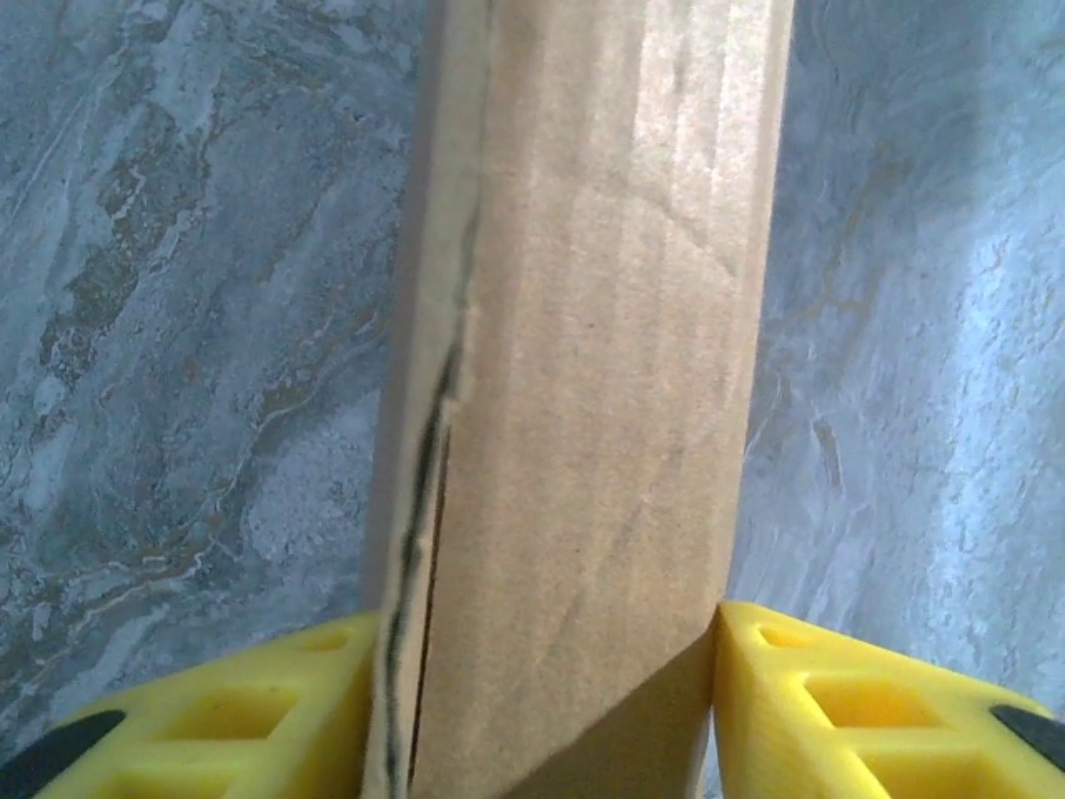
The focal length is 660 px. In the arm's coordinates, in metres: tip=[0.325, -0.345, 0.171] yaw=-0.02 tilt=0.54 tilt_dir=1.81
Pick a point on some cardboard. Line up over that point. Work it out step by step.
Cardboard: pixel (583, 257)
Spot straight below the gripper: (549, 646)
Offset right in the picture ≈ 0.007 m
Offset up in the picture ≈ 0.051 m
Picture right, in the arm's axes = (cos(yaw), sin(yaw)) = (cos(-0.02), sin(-0.02)) = (1.000, -0.020)
Picture up, in the arm's axes = (-sin(yaw), cos(yaw)) = (0.020, 1.000)
Move = offset right × picture right + offset up × picture up = 0.007 × (1.000, -0.020) + 0.051 × (0.020, 1.000) = (0.008, 0.051) m
Goal = tip + move = (0.325, -0.345) + (0.008, 0.051) = (0.333, -0.294) m
Length of the move = √(0.008² + 0.051²) = 0.052 m
Lined up before moving (within 0.02 m)? 0.052 ≥ 0.02, so no
